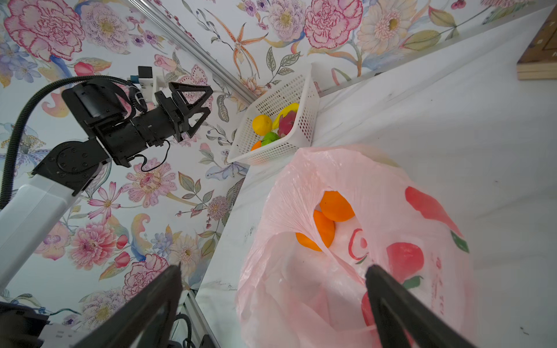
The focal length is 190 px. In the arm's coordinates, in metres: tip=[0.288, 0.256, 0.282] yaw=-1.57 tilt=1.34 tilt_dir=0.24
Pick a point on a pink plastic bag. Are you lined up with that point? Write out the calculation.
Pink plastic bag: pixel (322, 277)
Spot straight below the gripper: (440, 335)
Gap right in the picture ≈ -0.143 m
Gap up in the picture ≈ 0.088 m
Picture right, in the arm's axes = (cos(yaw), sin(yaw)) = (cos(-1.57), sin(-1.57)) = (0.001, -1.000)
Picture up, in the arm's axes = (-sin(yaw), cos(yaw)) = (1.000, 0.001)
Move = gap right · picture right + gap up · picture up = -0.143 · (0.001, -1.000) + 0.088 · (1.000, 0.001) = (0.088, 0.143) m
New position = tip + move = (0.288, 0.256) + (0.088, 0.143) = (0.376, 0.399) m
Distance to move = √(0.088² + 0.143²) = 0.168 m
Lined up (within 0.02 m)? 0.168 ≥ 0.02, so no
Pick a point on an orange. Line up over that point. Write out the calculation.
Orange: pixel (333, 209)
Spot straight below the gripper: (440, 335)
Gap right in the picture ≈ -0.068 m
Gap up in the picture ≈ 0.169 m
Picture right, in the arm's axes = (cos(yaw), sin(yaw)) = (cos(-1.57), sin(-1.57)) = (0.001, -1.000)
Picture up, in the arm's axes = (-sin(yaw), cos(yaw)) = (1.000, 0.001)
Move = gap right · picture right + gap up · picture up = -0.068 · (0.001, -1.000) + 0.169 · (1.000, 0.001) = (0.169, 0.068) m
New position = tip + move = (0.288, 0.256) + (0.169, 0.068) = (0.457, 0.324) m
Distance to move = √(0.169² + 0.068²) = 0.182 m
Already lined up (within 0.02 m)? 0.182 ≥ 0.02, so no
